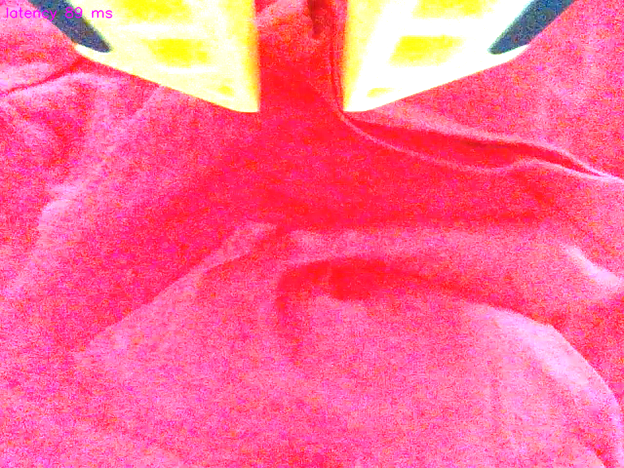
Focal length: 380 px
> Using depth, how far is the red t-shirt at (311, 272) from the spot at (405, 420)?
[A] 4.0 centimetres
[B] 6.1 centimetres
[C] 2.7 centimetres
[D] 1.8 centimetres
B
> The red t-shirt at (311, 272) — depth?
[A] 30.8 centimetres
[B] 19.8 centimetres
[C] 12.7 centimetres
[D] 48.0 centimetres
C
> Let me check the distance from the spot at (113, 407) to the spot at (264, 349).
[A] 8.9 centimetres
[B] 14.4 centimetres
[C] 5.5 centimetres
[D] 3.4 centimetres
C
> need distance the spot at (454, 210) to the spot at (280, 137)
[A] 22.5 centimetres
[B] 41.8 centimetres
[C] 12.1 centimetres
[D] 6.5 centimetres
D
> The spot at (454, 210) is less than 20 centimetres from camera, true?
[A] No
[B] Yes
B
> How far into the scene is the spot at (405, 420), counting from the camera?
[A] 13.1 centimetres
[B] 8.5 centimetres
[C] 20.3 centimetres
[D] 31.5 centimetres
A
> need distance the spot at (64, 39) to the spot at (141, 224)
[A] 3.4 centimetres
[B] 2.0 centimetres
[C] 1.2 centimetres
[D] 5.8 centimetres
D
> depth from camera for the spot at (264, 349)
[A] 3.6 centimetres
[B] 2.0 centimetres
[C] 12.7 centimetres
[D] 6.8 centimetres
C
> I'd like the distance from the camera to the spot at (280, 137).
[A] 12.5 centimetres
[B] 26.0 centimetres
A
